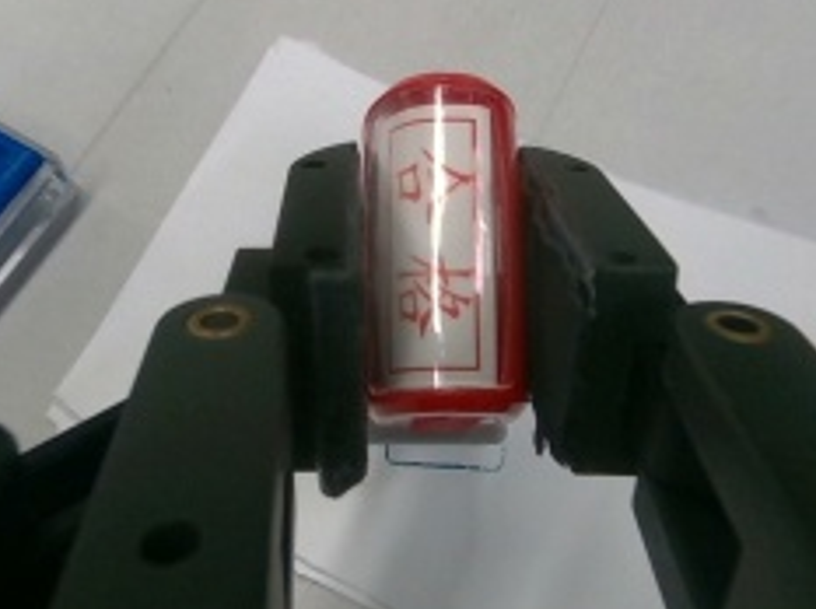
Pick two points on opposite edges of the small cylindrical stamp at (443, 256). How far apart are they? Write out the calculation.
True size ≈ 4.9 cm
Opposite edges: (438, 74), (448, 431)
Apparent size = √((448 − 438)² + (431 − 74)²) = 357 px
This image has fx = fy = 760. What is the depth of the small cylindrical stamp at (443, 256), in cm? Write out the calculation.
Distance from the camera = focal length × true size ÷ apparent size = 760 × 4.9 ÷ 357 = 10.4 cm
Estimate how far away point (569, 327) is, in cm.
8.7
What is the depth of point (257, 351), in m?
0.075
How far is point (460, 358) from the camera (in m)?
0.098
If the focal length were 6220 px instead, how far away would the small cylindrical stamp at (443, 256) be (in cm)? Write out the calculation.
Distance from the camera = focal length × true size ÷ apparent size = 6220 × 4.9 ÷ 357 = 85.4 cm
